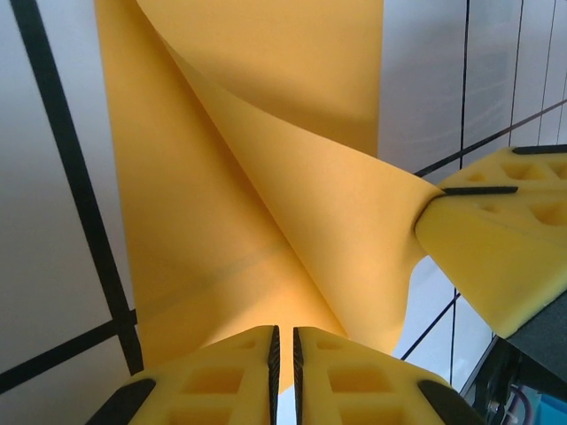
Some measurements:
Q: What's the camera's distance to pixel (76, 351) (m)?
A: Estimated at 0.074 m.
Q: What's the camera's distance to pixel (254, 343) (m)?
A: Estimated at 0.079 m.
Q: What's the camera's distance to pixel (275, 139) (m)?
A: Estimated at 0.077 m.
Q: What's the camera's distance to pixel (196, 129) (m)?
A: Estimated at 0.085 m.
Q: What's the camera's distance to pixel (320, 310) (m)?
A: Estimated at 0.132 m.
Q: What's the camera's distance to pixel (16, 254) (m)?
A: Estimated at 0.064 m.
